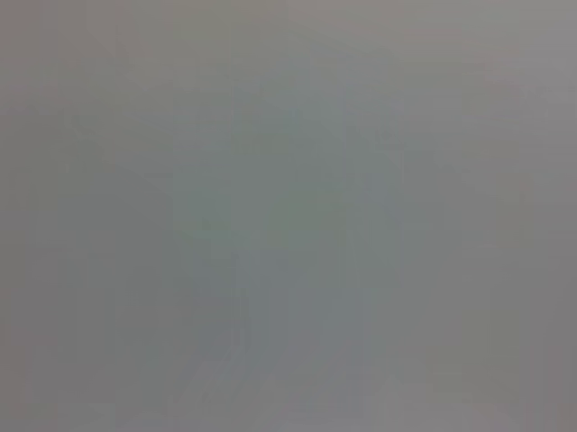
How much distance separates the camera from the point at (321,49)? About 380 mm
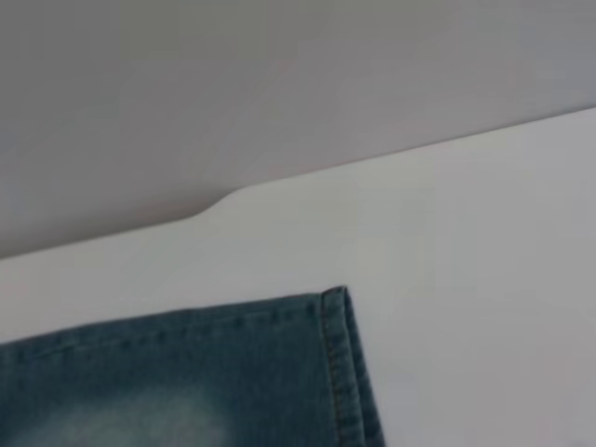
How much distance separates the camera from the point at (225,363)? About 406 mm
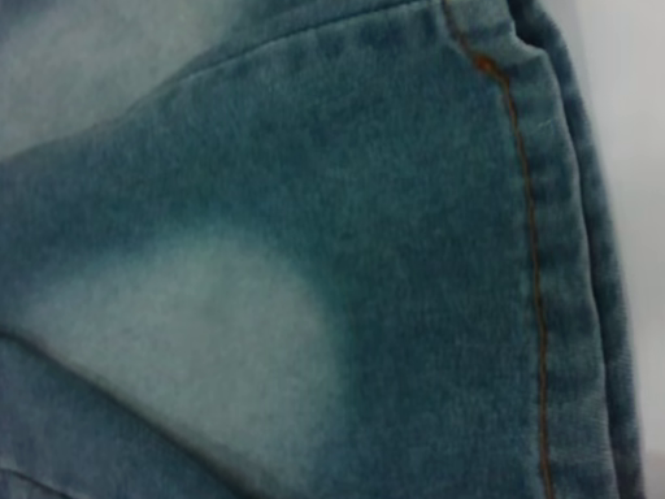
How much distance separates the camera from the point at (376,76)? About 218 mm
